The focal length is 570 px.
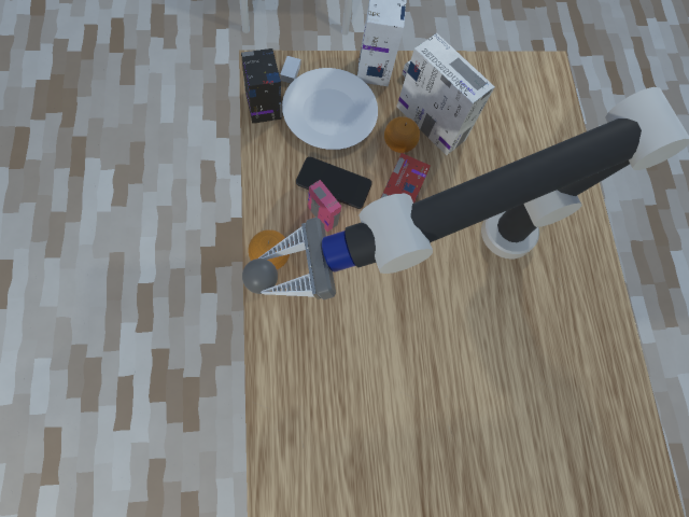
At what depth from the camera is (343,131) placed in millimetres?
1236

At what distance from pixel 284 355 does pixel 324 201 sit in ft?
0.97

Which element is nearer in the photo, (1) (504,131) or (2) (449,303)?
(2) (449,303)

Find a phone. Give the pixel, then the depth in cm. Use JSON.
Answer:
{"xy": [336, 181], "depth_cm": 118.8}

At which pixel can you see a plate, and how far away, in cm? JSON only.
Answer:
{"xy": [329, 108], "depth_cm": 125.3}

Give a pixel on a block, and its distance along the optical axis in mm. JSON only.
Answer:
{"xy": [290, 69], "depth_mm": 1257}

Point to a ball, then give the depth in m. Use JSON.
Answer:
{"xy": [259, 275], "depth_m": 0.887}

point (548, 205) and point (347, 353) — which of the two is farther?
point (347, 353)

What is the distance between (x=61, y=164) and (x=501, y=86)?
4.740 feet

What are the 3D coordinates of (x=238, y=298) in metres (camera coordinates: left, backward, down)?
(0.338, -1.821, 0.129)

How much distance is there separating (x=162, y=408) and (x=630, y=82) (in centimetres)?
211.5

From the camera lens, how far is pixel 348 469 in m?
1.00

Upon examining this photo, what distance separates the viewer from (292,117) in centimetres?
122.4

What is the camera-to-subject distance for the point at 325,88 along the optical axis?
1.27m

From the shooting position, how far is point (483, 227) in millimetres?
1170

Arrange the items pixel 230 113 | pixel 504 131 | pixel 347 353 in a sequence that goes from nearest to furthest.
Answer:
pixel 347 353 < pixel 504 131 < pixel 230 113

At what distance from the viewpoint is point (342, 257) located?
2.829 feet

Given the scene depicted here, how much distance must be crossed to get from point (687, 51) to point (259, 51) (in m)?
2.06

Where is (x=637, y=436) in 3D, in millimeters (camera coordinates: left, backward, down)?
(-551, -1073, 334)

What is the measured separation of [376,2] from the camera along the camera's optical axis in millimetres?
1135

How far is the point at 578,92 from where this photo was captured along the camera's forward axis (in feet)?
7.34
